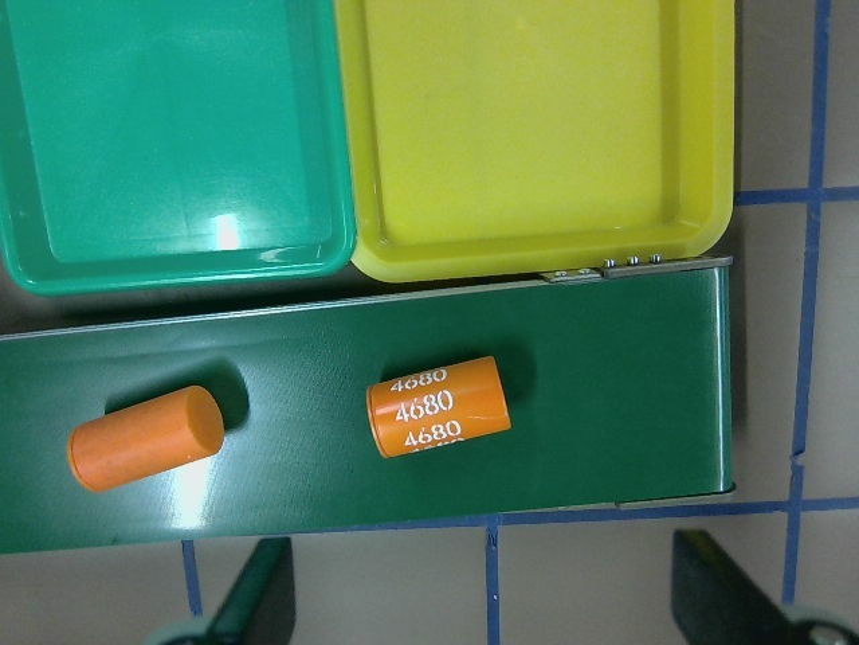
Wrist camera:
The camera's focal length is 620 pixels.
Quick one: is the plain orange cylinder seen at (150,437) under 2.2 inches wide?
Yes.
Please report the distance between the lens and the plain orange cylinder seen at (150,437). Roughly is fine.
15 inches.
